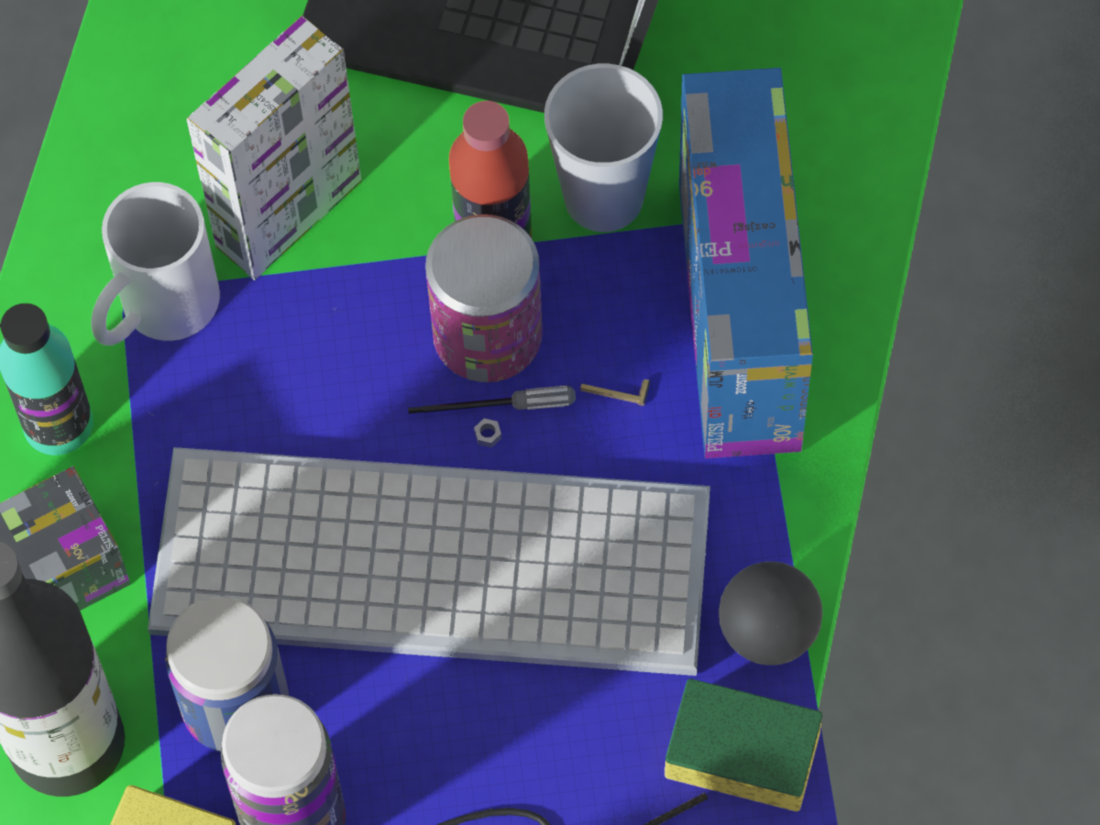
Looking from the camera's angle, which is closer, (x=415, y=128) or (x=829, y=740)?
(x=415, y=128)

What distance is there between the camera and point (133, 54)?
97.83 inches

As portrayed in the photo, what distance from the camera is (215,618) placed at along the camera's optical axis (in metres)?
2.186

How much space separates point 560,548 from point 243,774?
30.6 centimetres

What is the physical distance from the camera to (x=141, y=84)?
247.4 cm

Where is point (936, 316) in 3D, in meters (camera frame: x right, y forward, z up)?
(0.370, 3.371, 0.092)

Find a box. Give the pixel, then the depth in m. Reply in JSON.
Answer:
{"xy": [743, 263], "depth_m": 2.237}

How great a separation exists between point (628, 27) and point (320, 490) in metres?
0.411

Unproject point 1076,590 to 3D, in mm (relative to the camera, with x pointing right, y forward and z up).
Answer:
(487, 3251, -165)

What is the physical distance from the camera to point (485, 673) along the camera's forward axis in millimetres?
2286

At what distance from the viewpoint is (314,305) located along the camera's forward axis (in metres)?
2.399

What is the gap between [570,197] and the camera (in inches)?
93.89

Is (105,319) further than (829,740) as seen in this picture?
No

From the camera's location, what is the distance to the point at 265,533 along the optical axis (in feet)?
7.582

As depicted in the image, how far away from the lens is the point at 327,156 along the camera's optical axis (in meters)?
2.366

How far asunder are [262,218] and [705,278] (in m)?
0.317

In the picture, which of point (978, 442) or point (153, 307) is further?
point (978, 442)

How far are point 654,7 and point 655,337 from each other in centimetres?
23.3

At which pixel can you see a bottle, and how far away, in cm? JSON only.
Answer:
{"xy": [43, 381], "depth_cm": 225.8}
